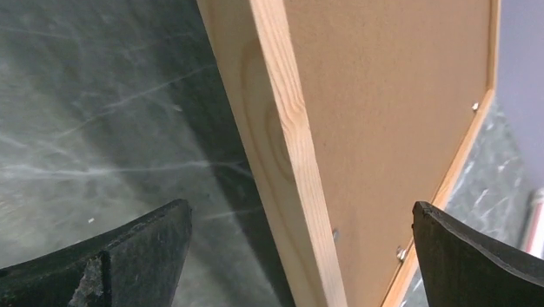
| the point at (476, 86) vs the point at (314, 239) farther | the point at (476, 86) |
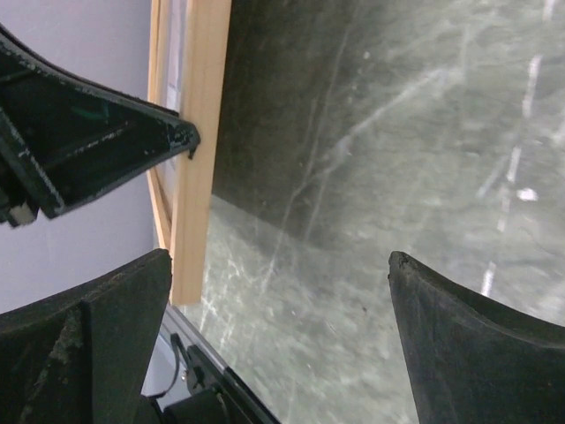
| the point at (48, 91) vs the point at (462, 323) farther | the point at (48, 91) |
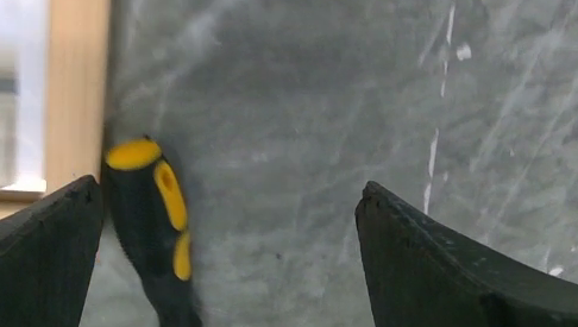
| the point at (563, 168) vs the point at (420, 81) farther | the point at (563, 168) |
